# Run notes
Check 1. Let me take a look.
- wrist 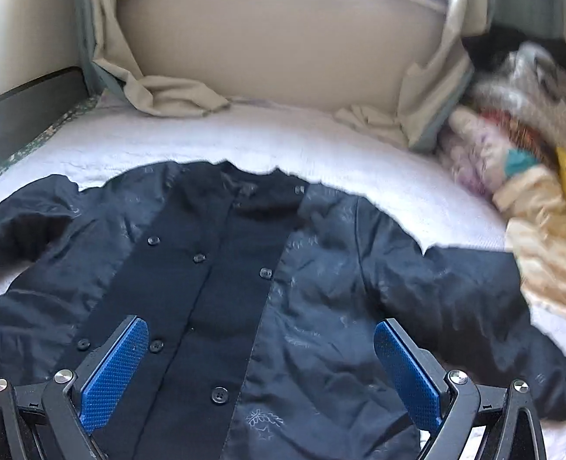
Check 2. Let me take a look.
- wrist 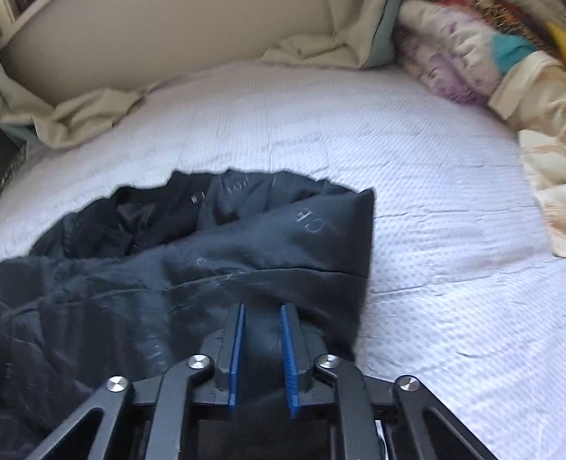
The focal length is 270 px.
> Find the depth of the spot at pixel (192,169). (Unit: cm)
36.6 cm.
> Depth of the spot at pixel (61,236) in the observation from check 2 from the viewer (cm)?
28.7 cm.
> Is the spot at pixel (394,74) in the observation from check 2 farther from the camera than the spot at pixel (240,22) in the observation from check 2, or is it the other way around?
The spot at pixel (240,22) in the observation from check 2.
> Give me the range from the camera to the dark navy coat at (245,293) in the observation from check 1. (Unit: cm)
28.0 cm.
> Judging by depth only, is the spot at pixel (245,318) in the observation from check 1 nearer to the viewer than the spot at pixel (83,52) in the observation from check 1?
Yes.
